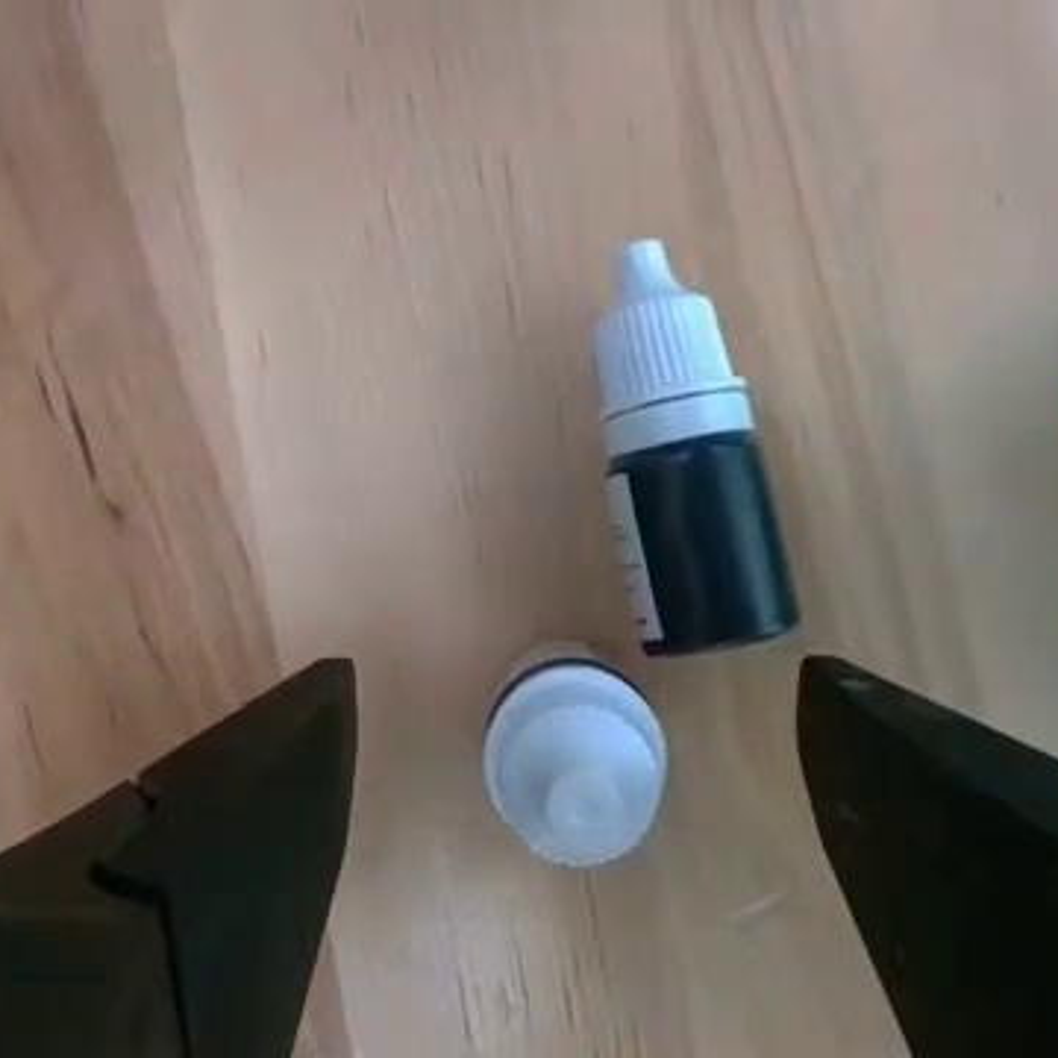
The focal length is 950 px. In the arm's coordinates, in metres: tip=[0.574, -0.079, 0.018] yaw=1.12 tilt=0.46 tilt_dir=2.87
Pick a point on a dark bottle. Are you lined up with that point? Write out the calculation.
Dark bottle: at (697, 504)
Going straight down, the gripper lands at: (583, 693)
Error right in the picture ≈ 0.013 m
Error up in the picture ≈ 0.022 m
Picture right, in the arm's axes = (cos(yaw), sin(yaw)) = (cos(1.12), sin(1.12)) = (0.436, 0.900)
Picture up, in the arm's axes = (-sin(yaw), cos(yaw)) = (-0.900, 0.436)
Move = error right · picture right + error up · picture up = 0.013 · (0.436, 0.900) + 0.022 · (-0.900, 0.436) = (-0.014, 0.021) m
Target = tip + move = (0.574, -0.079) + (-0.014, 0.021) = (0.560, -0.058) m
Distance to move = √((-0.014)² + 0.021²) = 0.025 m
Lined up (within 0.02 m)? 0.025 ≥ 0.02, so no
